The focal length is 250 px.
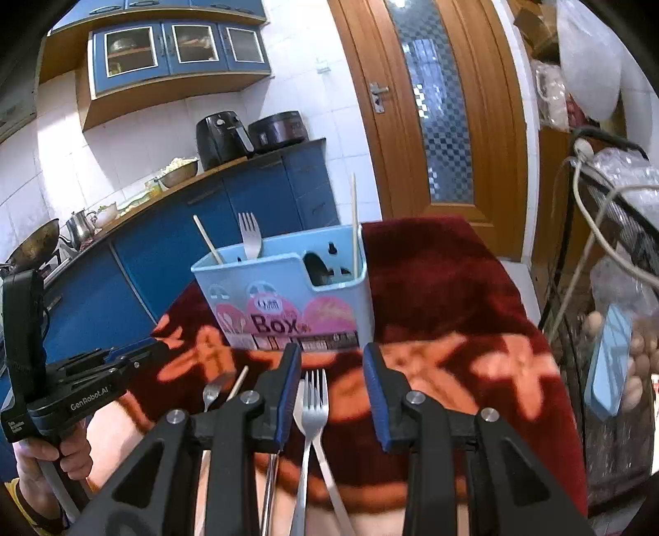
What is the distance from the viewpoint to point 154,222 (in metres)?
0.60

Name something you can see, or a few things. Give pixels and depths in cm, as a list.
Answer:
- loose chopstick (238,382): 23.8 cm

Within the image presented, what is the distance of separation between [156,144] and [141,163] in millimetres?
138

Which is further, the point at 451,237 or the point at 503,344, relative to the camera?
the point at 451,237

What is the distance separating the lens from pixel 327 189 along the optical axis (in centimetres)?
143.8

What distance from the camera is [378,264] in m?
0.37

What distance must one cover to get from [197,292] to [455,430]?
0.49 m

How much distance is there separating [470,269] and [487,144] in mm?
1103

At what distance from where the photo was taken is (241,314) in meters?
0.26

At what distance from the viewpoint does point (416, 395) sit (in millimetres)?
79

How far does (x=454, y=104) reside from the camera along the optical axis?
889 mm

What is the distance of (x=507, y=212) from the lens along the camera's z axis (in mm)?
1072

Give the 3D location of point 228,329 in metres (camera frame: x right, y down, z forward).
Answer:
(-0.123, 0.052, 0.286)

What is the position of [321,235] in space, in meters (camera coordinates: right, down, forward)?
(-0.009, -0.054, 0.266)

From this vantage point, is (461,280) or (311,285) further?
(461,280)

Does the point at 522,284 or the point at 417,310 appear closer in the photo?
the point at 417,310

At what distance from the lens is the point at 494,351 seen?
0.649 ft
